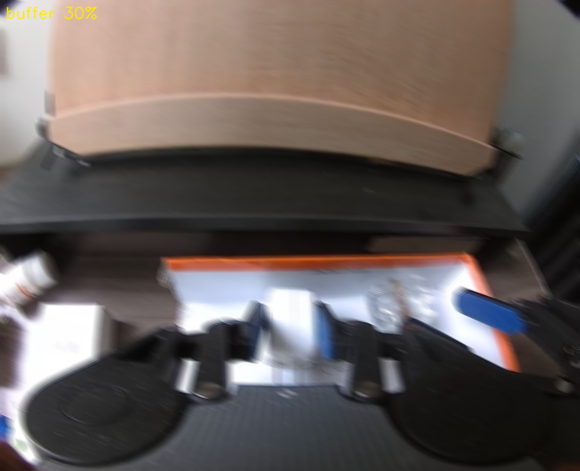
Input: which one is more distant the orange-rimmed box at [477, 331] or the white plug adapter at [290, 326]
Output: orange-rimmed box
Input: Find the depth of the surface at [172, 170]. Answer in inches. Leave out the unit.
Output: 6.3
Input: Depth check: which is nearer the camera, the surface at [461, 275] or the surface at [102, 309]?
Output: surface at [102, 309]
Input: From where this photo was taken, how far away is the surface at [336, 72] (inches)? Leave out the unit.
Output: 6.1
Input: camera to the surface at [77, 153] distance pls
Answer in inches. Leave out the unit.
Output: 5.7
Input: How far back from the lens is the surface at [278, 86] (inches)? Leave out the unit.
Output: 6.2
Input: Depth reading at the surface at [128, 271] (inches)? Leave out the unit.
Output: 7.6
